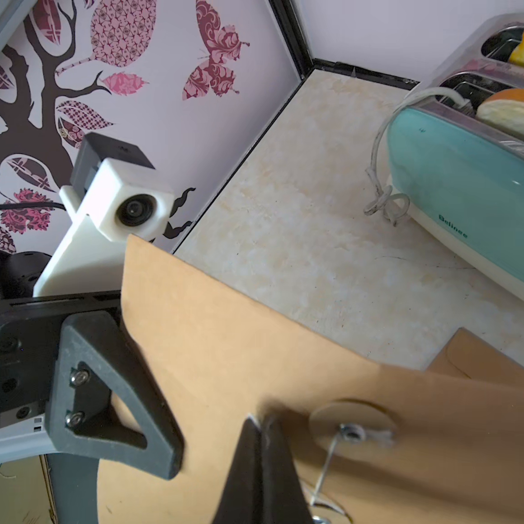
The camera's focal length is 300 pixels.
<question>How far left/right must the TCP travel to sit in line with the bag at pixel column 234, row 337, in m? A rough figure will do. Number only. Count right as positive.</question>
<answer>-0.01</answer>
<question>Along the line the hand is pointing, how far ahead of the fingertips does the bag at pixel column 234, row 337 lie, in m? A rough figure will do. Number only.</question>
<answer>0.02</answer>
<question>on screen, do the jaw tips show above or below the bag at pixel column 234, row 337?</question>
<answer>below</answer>
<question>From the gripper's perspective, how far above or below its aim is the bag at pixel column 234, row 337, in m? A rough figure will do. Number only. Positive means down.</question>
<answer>-0.02</answer>
